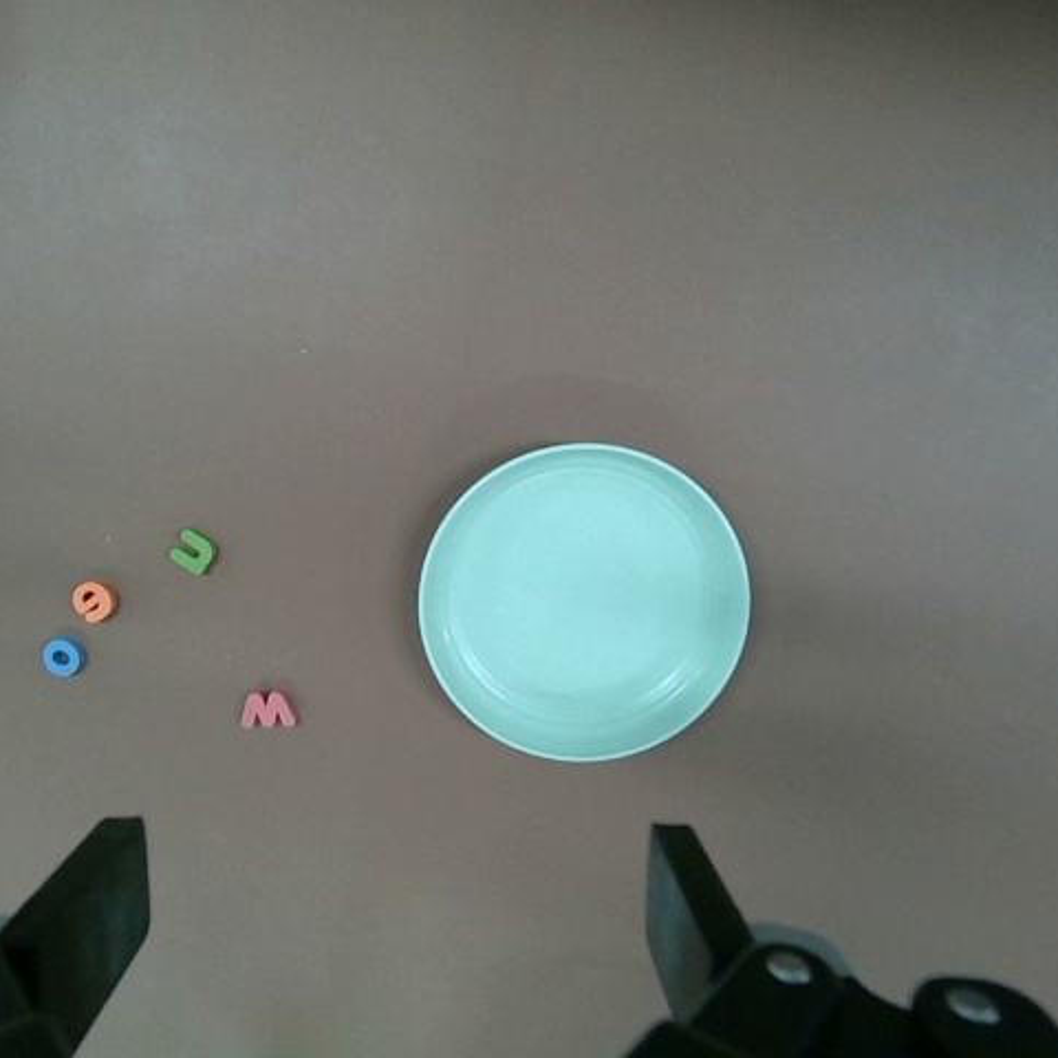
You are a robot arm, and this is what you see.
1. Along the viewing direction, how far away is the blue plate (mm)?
529 millimeters
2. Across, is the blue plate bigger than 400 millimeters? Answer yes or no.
no
